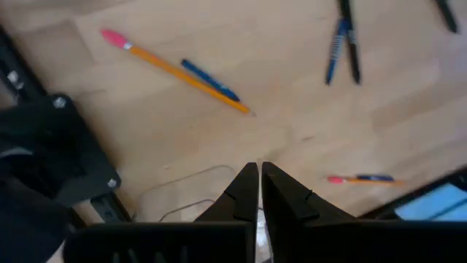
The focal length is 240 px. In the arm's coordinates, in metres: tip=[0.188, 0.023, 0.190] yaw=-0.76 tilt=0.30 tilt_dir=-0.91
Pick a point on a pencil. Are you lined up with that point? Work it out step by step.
Pencil: pixel (115, 39)
Spot straight below the gripper: (195, 88)
Offset right in the image ≈ -0.080 m
Offset up in the image ≈ 0.056 m
Image right, in the arm's axes = (cos(yaw), sin(yaw)) = (cos(-0.76), sin(-0.76)) = (0.725, -0.689)
Image up, in the arm's axes = (-sin(yaw), cos(yaw)) = (0.689, 0.725)
Move = offset right × image right + offset up × image up = -0.080 × (0.725, -0.689) + 0.056 × (0.689, 0.725) = (-0.019, 0.096) m
Goal = tip + move = (0.188, 0.023) + (-0.019, 0.096) = (0.169, 0.119) m
Length of the move = √((-0.019)² + 0.096²) = 0.098 m
Lined up (within 0.02 m)? 0.098 ≥ 0.02, so no
